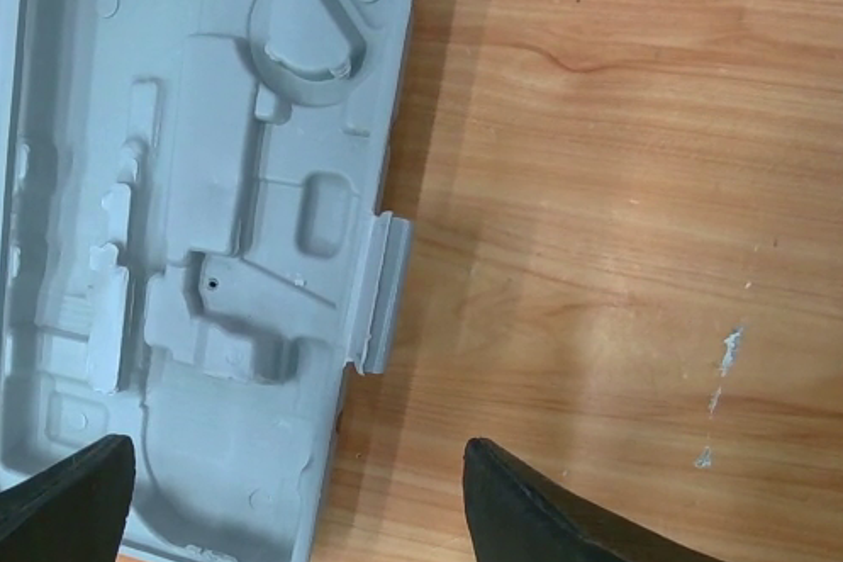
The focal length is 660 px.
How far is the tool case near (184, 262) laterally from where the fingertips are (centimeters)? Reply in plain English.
The side offset from the fingertips to the tool case works out to 3.7 centimetres to the left.
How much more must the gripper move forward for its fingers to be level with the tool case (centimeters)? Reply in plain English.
Depth-wise, along the approach, the tool case lies in front of the fingers by 7.5 centimetres.
